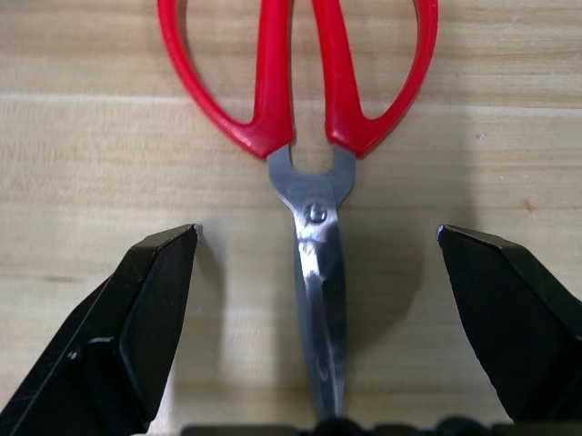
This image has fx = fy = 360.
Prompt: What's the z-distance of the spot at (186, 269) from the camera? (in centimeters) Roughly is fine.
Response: 9 cm

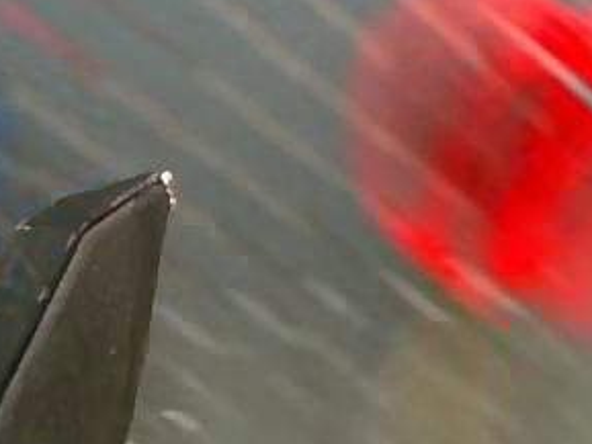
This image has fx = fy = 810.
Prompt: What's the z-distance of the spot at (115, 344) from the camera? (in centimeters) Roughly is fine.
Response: 9 cm

